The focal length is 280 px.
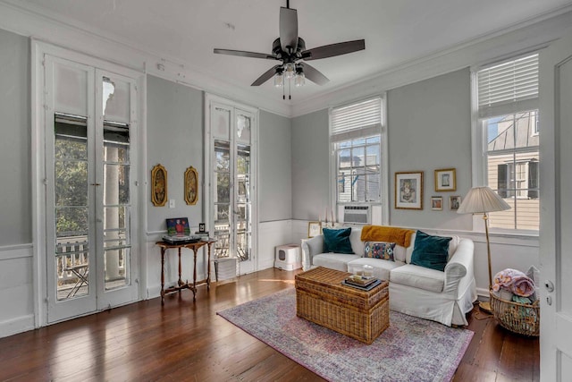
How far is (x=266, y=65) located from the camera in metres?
4.20

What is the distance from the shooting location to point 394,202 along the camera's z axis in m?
4.39

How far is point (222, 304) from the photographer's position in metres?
3.61

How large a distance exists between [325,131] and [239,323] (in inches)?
146

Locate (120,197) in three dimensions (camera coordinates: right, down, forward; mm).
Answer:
(-2158, 81, 3623)

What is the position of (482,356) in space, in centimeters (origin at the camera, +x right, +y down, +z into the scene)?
(169, 143, 240)

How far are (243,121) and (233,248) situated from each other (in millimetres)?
2311

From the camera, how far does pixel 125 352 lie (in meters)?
2.50

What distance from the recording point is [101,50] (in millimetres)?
3445

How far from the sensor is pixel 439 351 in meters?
2.47

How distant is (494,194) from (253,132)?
12.5 ft

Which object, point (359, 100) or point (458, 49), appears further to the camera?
point (359, 100)

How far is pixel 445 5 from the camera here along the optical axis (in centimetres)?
289

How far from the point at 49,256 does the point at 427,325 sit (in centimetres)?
418

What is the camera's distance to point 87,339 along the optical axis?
275 cm

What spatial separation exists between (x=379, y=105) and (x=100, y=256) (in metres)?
4.60

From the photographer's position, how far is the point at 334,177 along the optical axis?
5.24 m

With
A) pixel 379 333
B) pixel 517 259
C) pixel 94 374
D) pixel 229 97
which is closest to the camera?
pixel 94 374

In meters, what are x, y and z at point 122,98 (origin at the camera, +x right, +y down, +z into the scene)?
(-2.16, -1.22, 3.68)

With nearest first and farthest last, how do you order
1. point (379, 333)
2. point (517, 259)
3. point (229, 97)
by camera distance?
point (379, 333)
point (517, 259)
point (229, 97)

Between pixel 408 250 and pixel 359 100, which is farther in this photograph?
pixel 359 100

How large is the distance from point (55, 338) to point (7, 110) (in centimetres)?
237

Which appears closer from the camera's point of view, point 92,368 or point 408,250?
point 92,368
